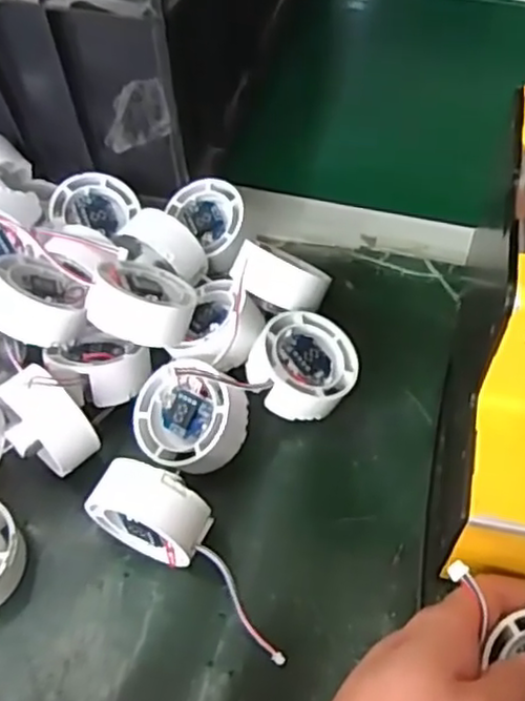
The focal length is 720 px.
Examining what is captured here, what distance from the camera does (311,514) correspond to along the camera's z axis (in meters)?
0.35

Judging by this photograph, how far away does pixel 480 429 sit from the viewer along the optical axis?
0.29m

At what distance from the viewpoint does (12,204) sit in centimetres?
42.2

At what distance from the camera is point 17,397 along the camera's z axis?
0.35 metres

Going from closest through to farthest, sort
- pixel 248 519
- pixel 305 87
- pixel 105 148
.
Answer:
pixel 248 519
pixel 105 148
pixel 305 87

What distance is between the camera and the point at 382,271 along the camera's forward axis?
1.453ft

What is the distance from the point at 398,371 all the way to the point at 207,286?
0.12 m

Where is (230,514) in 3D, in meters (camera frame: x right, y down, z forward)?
(-0.016, 0.081, 0.354)

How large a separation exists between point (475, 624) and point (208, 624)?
0.12m

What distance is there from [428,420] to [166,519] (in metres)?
0.16

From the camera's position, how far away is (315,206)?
0.48 meters

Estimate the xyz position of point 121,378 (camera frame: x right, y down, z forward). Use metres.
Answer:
(-0.073, 0.015, 0.375)

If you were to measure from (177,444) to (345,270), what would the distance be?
0.16 meters

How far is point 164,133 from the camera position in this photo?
433 mm

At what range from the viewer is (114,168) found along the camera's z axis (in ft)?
1.50

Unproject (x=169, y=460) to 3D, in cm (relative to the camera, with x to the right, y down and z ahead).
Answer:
(-4.6, 5.5, 35.9)

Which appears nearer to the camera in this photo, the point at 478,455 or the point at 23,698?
the point at 478,455

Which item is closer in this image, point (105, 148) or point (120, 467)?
point (120, 467)

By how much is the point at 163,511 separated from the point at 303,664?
0.09 m

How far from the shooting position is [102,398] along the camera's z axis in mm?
372

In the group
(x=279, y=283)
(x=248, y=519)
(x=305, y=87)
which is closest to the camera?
(x=248, y=519)

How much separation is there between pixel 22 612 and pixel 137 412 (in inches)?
4.24
